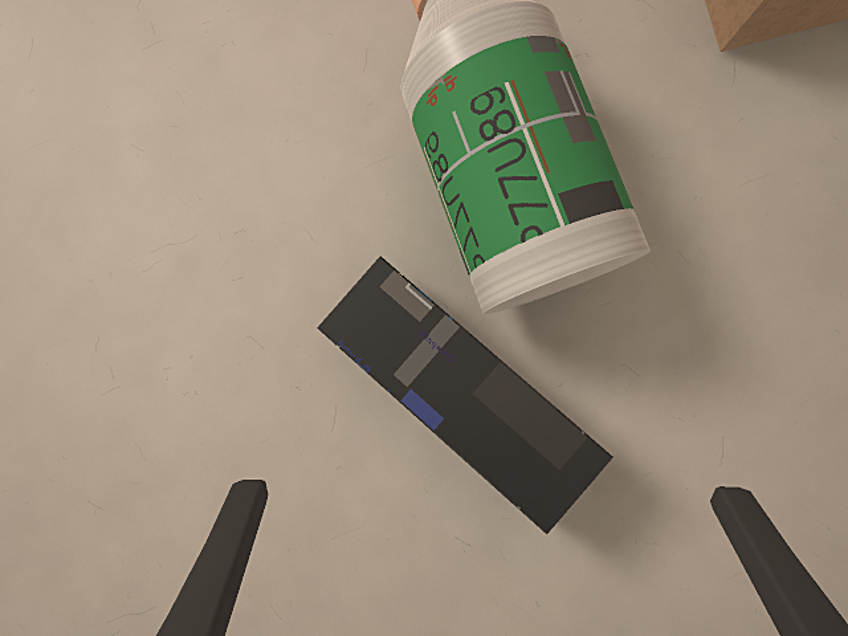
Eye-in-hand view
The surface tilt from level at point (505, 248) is 38°.
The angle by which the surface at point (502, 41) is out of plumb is 84°.
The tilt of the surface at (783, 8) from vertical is 0°.
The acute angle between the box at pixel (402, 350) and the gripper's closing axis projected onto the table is 40°.
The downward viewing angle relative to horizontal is 84°.
